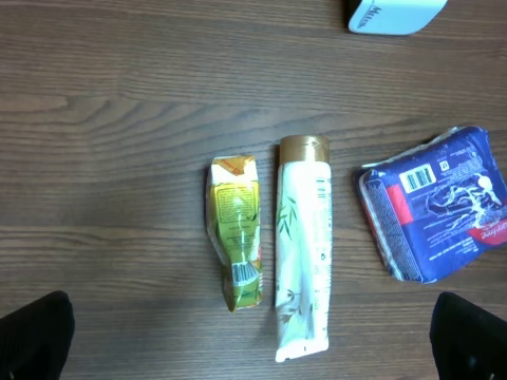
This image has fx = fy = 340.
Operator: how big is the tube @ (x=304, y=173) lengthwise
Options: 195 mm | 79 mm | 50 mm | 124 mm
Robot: 195 mm
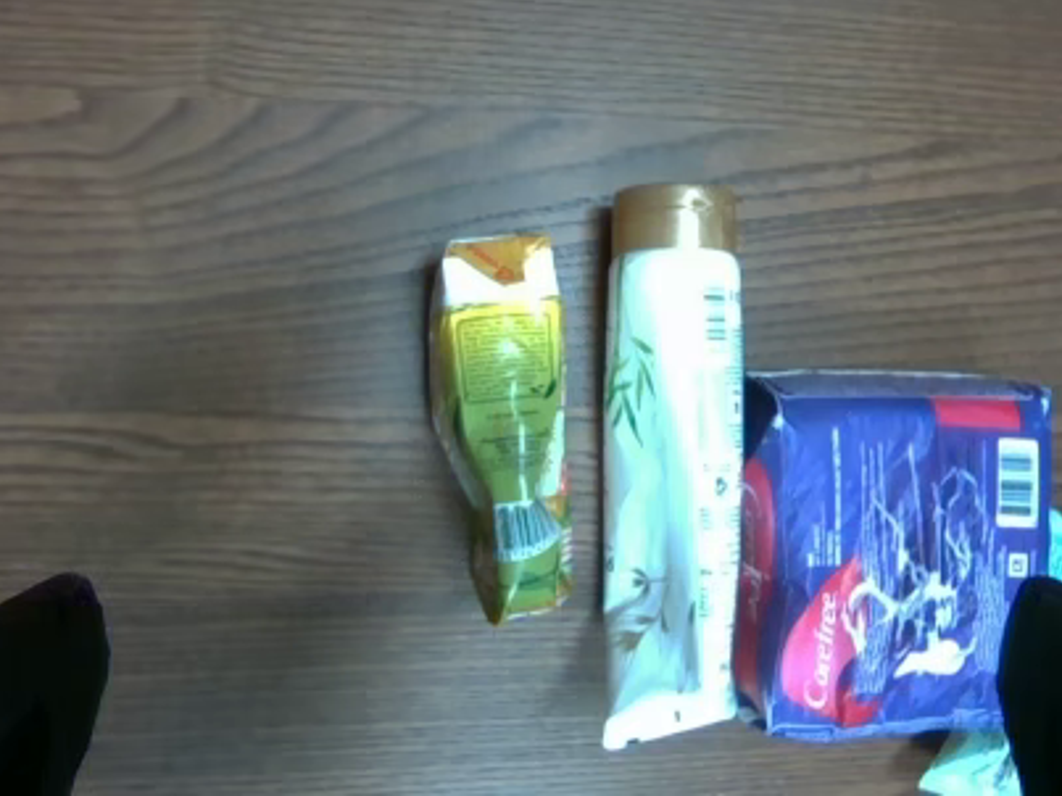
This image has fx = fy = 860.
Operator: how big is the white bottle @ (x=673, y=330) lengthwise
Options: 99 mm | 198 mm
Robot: 198 mm
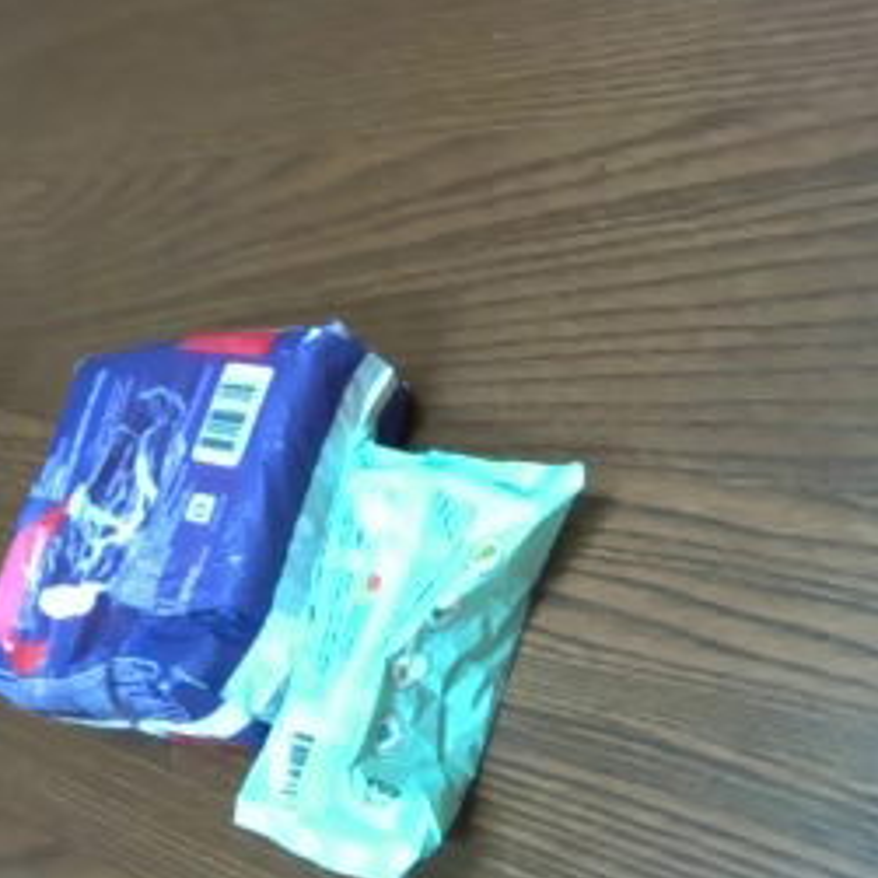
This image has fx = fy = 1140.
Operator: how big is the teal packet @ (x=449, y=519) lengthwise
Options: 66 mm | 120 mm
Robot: 120 mm
